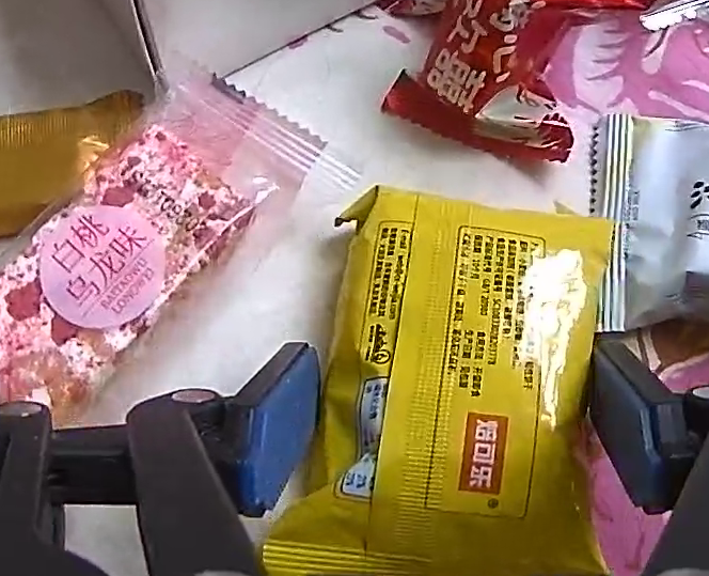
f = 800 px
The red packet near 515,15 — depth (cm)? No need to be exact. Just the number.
17
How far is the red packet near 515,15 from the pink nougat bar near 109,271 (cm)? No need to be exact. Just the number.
11
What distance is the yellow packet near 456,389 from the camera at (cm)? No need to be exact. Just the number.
15
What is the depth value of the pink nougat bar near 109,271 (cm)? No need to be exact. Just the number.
16
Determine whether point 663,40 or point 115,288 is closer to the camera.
point 115,288
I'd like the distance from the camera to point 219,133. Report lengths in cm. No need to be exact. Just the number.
17
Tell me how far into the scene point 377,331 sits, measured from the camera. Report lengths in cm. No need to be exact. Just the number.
15
